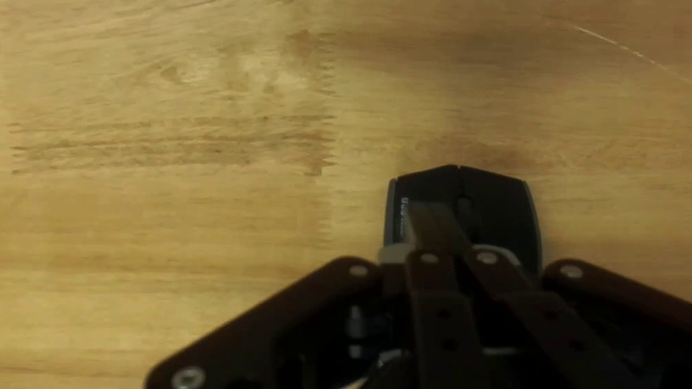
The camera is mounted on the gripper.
How far is the spot at (637, 382) from where the picture was taken?
Answer:
79 millimetres
which is nearer, the spot at (89, 264) or the spot at (507, 240)
Answer:
the spot at (507, 240)
The spot at (507, 240) from the mouse located at (505, 215), distance?
Answer:
9 millimetres
How far does the camera sit from the mouse located at (505, 215)?
Answer:
189 millimetres
